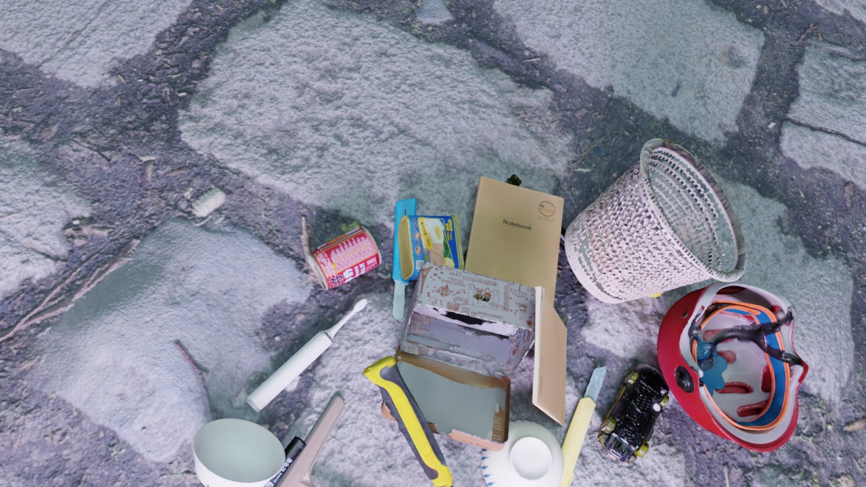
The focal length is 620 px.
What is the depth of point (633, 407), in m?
0.91
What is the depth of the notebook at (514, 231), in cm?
98.2
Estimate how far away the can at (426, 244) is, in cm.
95.3
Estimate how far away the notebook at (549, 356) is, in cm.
86.1
